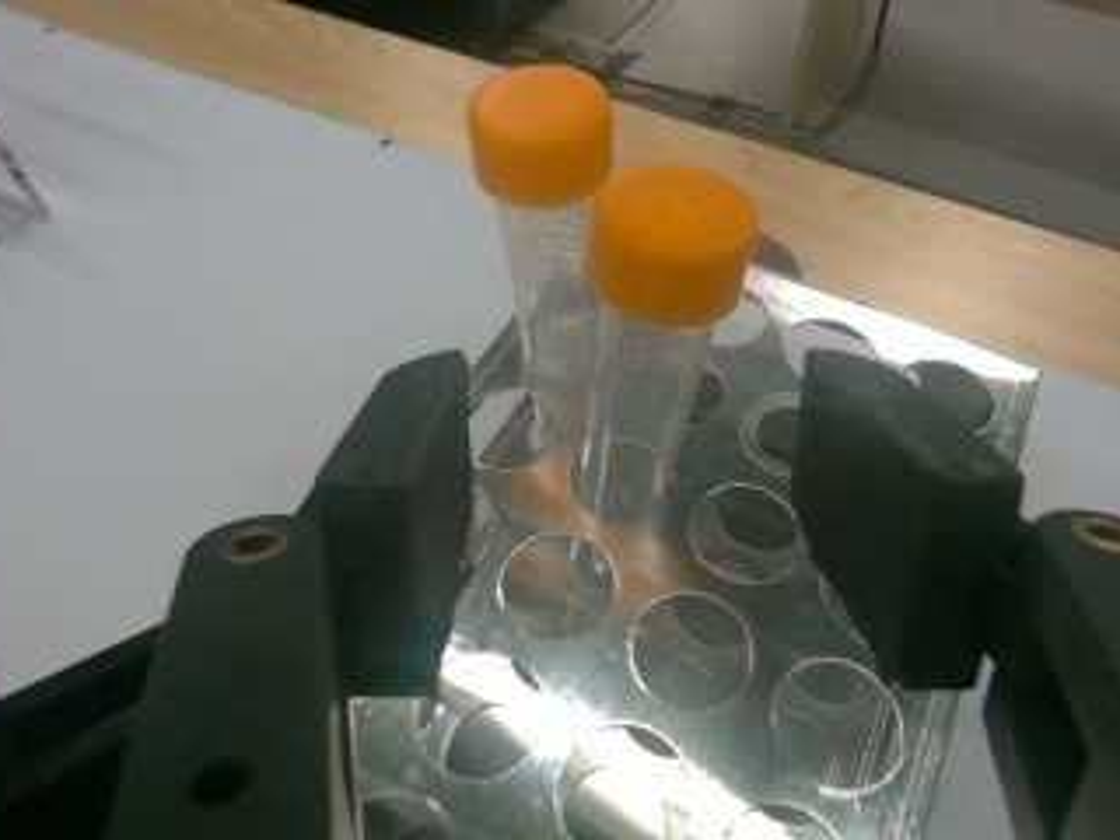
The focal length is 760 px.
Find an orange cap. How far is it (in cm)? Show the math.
Location: (540, 106)
Edges: (470, 136), (610, 136)
Size in the image = 610 − 470 = 140 px
Actual size ≈ 2.0 cm
Depth = focal length × actual size ÷ size in the image = 760 × 2.0 ÷ 140 = 10.9 cm
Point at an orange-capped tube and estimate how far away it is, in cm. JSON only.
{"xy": [677, 218], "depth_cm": 9.3}
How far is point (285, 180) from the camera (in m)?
0.301
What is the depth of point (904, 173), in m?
1.417
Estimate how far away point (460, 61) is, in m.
0.394
